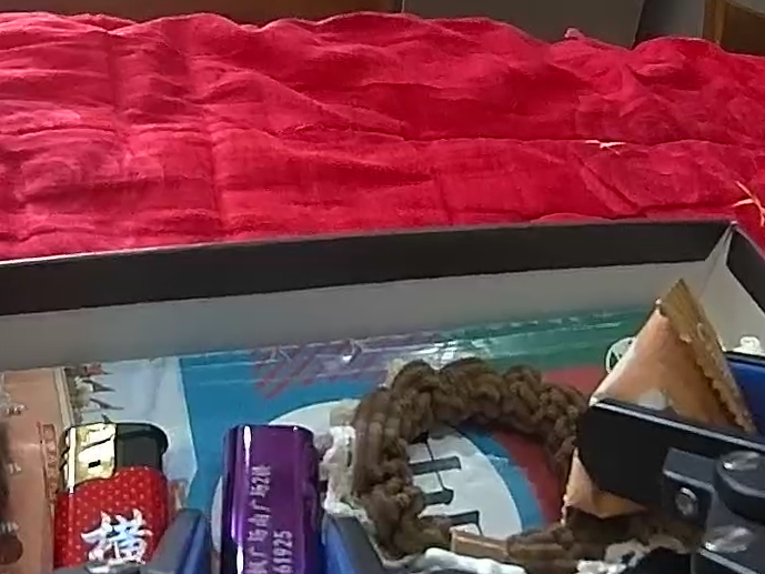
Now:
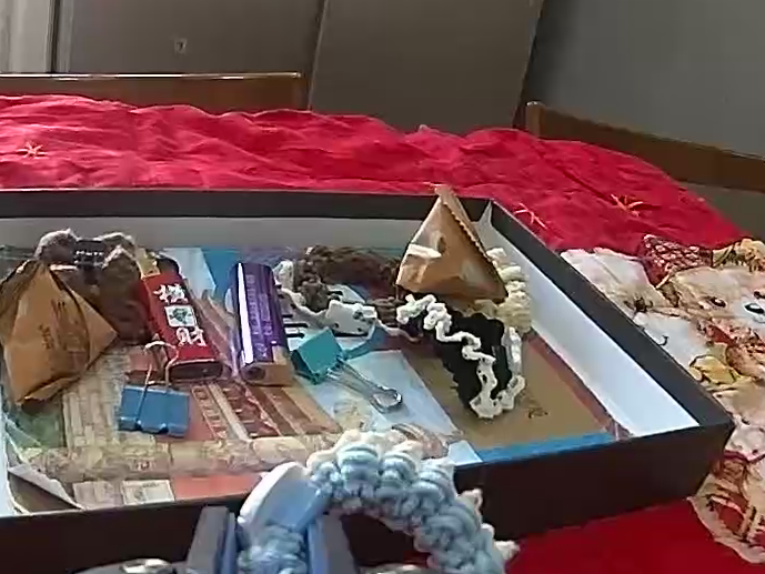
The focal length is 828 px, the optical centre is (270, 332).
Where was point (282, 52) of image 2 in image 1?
out of view
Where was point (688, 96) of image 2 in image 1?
out of view
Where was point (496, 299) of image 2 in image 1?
out of view
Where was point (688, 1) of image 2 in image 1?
out of view
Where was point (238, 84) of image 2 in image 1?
out of view
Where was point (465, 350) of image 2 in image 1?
out of view
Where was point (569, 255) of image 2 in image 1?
out of view
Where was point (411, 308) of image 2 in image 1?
out of view
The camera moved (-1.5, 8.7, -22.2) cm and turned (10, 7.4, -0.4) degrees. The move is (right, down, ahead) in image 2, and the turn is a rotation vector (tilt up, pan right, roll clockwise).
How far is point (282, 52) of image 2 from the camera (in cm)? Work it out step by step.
Match in image 1: out of view, so can't triangulate
Depth ~ 144.4 cm
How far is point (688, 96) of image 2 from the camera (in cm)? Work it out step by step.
Match in image 1: out of view, so can't triangulate
Depth ~ 126.6 cm
